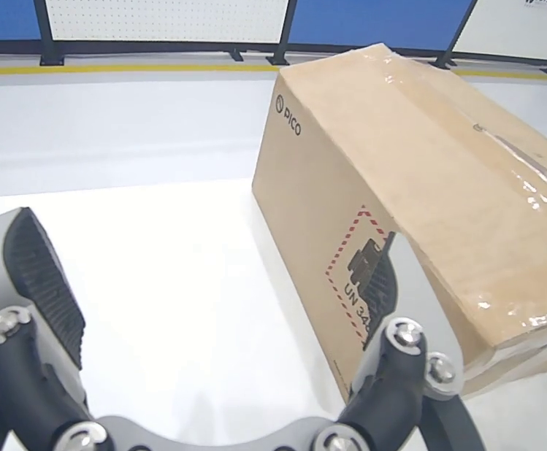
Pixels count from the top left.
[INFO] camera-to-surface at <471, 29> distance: 2.879 m
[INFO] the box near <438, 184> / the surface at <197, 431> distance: 0.257 m
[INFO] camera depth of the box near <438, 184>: 0.261 m
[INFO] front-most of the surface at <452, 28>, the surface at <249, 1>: The surface at <249, 1>
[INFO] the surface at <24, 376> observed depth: 0.066 m
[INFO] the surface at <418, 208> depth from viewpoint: 0.243 m
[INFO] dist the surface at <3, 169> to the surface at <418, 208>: 1.556 m
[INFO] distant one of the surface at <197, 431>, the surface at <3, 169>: The surface at <3, 169>
